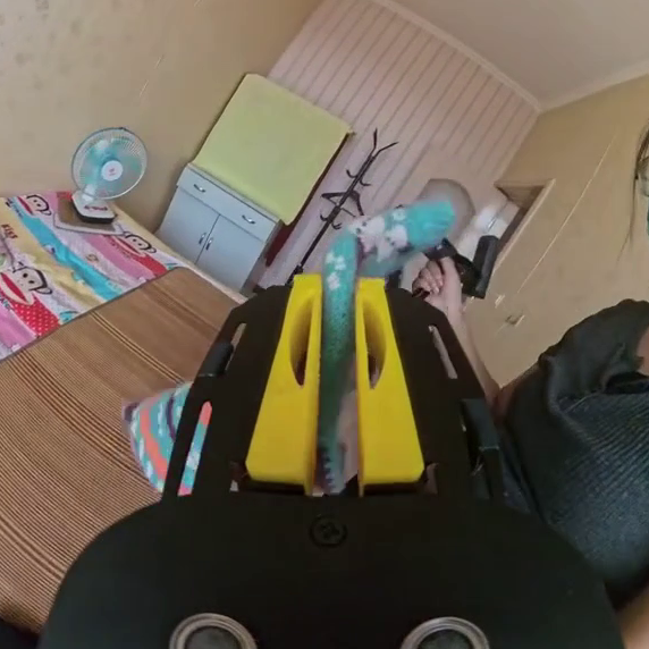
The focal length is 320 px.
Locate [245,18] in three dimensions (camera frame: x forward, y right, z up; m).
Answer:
(1.670, -0.667, 2.290)

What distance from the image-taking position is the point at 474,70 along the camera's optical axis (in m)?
2.272

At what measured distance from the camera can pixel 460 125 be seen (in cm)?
247.6

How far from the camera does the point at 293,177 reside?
2444mm

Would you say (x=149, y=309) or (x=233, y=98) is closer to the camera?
(x=149, y=309)

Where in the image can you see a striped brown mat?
(10, 451)

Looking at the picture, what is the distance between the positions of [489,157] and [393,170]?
3.245ft

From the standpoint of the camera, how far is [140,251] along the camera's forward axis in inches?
57.48

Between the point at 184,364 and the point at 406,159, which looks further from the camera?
the point at 406,159

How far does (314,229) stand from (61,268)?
2.169 m

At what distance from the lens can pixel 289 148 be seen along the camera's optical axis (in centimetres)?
237.5

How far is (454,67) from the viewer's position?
2.293 metres

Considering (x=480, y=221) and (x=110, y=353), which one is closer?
(x=110, y=353)

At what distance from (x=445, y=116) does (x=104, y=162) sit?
284.0 centimetres

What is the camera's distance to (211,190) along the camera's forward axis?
96.13 inches

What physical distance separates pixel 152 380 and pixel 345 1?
3757mm

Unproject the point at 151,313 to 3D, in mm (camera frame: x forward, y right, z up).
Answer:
(1175, -690, 26)

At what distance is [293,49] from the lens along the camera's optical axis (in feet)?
7.934

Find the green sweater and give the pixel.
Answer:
(397, 230)
